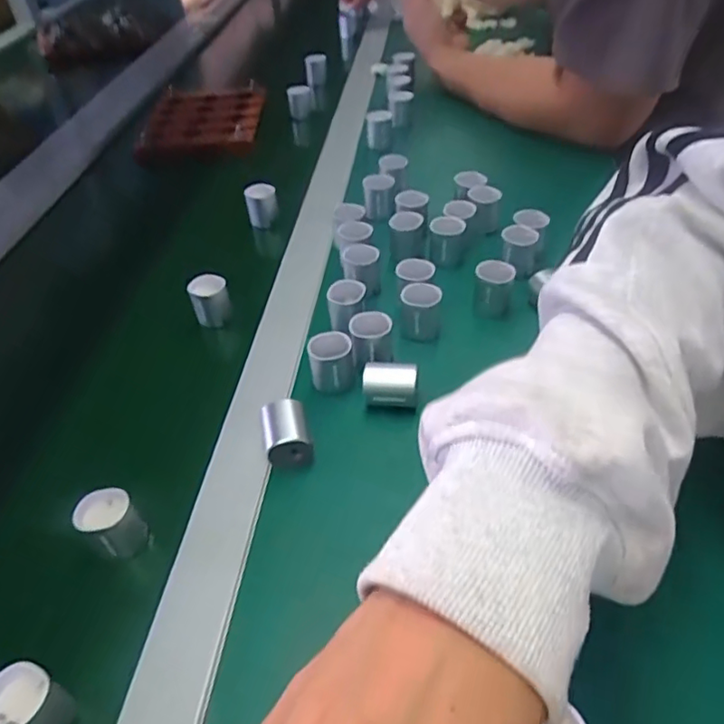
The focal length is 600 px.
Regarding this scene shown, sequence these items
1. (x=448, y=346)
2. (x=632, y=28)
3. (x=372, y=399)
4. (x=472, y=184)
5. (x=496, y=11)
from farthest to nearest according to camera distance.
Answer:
(x=496, y=11) > (x=632, y=28) > (x=472, y=184) > (x=448, y=346) > (x=372, y=399)

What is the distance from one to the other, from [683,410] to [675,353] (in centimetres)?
2.2

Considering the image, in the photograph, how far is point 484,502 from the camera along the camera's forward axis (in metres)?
0.191

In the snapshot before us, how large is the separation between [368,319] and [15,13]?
1205mm

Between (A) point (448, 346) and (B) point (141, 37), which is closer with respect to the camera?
(A) point (448, 346)

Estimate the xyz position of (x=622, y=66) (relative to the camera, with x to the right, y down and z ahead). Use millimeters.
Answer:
(324, -367, 743)

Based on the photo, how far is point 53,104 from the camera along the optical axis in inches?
51.69

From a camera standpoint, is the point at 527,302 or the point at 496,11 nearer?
the point at 527,302

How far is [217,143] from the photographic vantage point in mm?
763

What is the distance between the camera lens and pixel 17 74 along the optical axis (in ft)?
4.681

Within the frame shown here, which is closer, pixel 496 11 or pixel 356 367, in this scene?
pixel 356 367

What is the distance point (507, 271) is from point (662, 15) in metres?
0.405

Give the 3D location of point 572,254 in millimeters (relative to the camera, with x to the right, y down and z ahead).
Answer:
(102, -52, 289)

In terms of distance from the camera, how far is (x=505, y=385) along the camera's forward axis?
8.21 inches

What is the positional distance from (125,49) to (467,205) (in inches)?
36.48

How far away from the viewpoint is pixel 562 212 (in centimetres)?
71.7

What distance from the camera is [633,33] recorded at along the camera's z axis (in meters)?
0.673

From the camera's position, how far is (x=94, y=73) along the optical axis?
1.141m

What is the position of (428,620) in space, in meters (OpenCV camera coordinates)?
(0.019, 0.075, 0.171)

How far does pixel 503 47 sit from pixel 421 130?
31.8 cm

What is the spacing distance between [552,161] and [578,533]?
0.628 metres

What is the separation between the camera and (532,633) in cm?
16.7

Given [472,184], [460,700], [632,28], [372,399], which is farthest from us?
[632,28]
